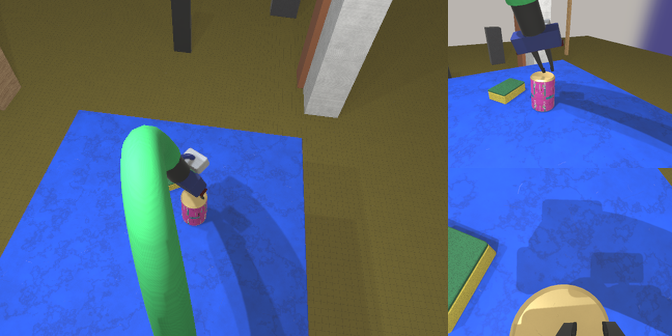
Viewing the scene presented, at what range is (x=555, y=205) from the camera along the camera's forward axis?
269 mm

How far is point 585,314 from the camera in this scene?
0.365ft

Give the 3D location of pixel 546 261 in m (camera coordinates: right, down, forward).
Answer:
(-0.017, 0.015, 0.237)

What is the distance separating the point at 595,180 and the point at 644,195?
9.9 cm

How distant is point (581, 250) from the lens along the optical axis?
0.247 metres

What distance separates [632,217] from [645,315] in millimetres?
172

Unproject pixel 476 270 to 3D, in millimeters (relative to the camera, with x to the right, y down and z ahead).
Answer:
(-94, 23, 201)

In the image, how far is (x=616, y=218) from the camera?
271mm

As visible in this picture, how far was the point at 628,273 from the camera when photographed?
0.782 feet

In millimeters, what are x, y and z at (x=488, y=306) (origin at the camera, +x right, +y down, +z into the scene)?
(-88, 72, 212)

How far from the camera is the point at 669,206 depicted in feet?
0.952

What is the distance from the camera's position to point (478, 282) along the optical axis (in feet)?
0.708

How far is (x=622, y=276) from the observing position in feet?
0.776

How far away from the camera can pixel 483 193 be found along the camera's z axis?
266 mm
